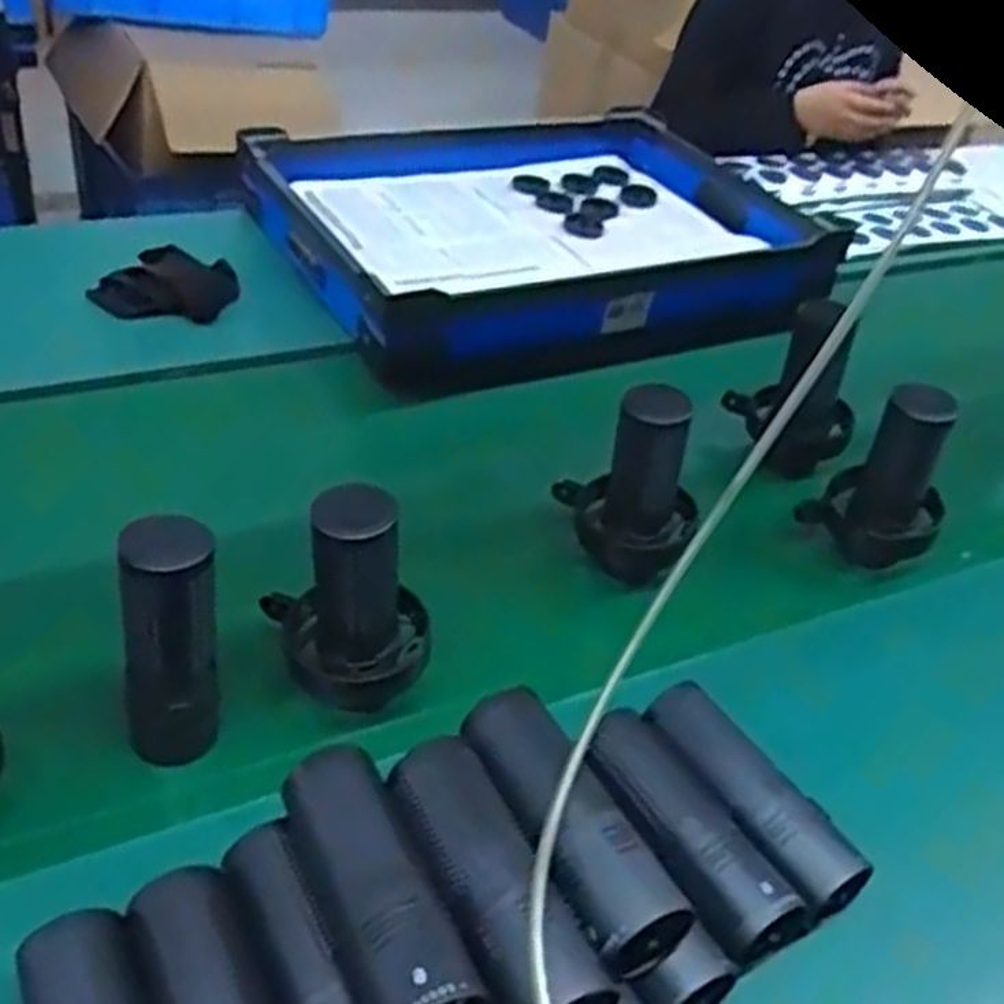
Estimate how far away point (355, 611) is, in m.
0.653
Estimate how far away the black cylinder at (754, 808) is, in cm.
66.0
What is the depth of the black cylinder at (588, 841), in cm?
58.6
